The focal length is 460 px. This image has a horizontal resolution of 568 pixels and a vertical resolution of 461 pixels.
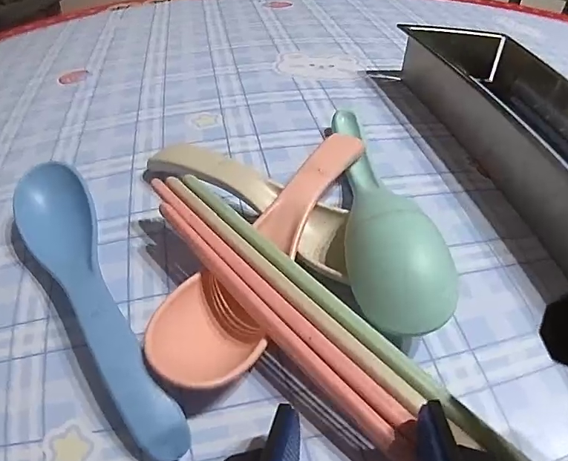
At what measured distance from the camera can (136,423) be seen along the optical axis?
0.119 meters

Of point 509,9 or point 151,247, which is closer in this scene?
point 151,247

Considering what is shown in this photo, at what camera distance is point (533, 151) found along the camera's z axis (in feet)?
0.606

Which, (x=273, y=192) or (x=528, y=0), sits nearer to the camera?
(x=273, y=192)

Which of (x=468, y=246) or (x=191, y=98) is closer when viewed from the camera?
(x=468, y=246)

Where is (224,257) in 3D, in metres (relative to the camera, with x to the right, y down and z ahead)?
(-0.020, 0.009, 0.155)

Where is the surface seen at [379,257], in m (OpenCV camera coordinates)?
(0.031, 0.009, 0.148)

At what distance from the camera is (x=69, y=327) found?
0.158 metres

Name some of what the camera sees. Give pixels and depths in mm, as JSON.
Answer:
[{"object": "blue plastic spoon", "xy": [90, 276], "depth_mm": 154}, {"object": "cream plastic spoon", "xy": [223, 172], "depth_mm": 192}, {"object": "mint-green plastic rice paddle", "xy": [402, 269], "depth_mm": 145}, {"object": "pink plastic spoon", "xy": [209, 343], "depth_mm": 145}]

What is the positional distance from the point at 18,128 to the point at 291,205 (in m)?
0.216

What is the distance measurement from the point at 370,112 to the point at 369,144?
37 mm

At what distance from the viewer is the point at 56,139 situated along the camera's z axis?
0.254 meters

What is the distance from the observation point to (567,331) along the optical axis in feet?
0.305

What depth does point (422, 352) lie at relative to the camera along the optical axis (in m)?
0.151

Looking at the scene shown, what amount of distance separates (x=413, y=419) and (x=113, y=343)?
0.092 metres

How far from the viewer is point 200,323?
0.490 ft

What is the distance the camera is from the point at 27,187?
0.188 metres

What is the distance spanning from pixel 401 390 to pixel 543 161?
12.8cm
